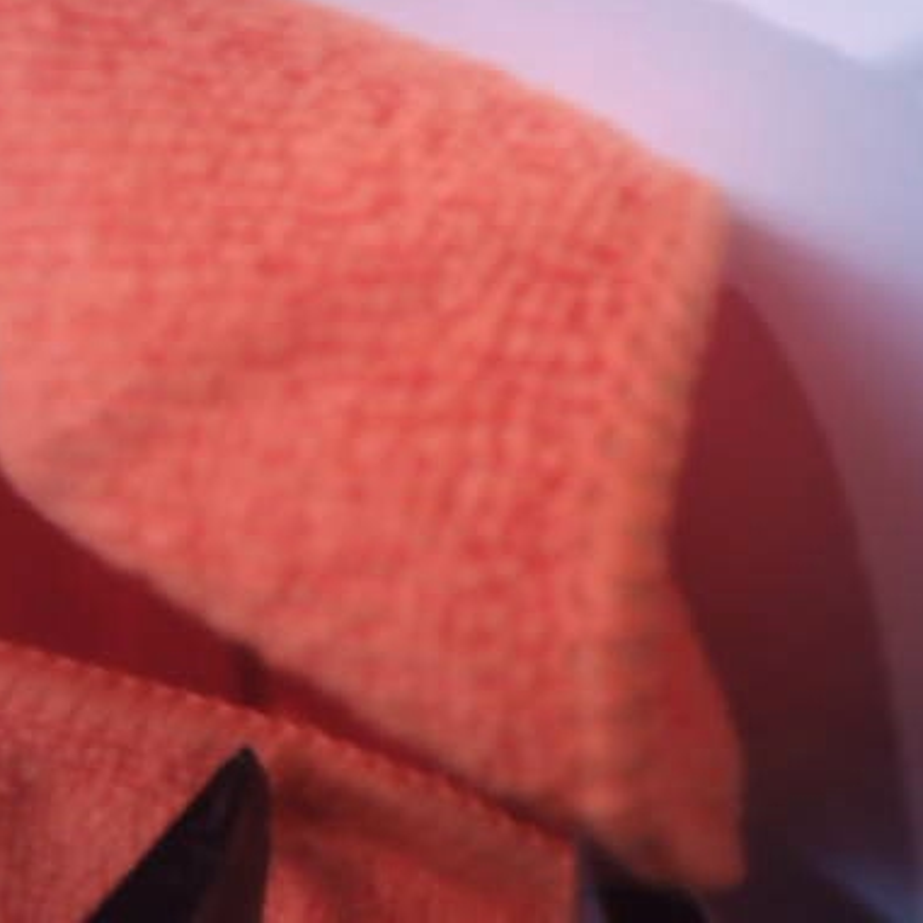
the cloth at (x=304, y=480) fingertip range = 3.3 centimeters.
